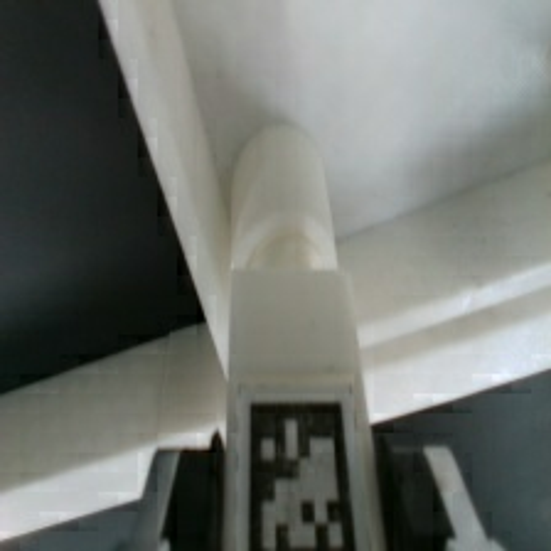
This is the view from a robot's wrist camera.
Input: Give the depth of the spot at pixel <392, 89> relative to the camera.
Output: I'd say 127 mm.
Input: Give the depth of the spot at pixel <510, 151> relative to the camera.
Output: I'd say 141 mm.
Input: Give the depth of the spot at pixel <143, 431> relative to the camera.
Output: I'd say 146 mm.
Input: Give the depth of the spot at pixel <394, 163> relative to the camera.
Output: I'd say 139 mm.
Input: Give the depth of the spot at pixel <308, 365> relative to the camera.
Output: I'd say 79 mm.
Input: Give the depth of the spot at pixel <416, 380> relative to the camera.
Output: I'd say 145 mm.
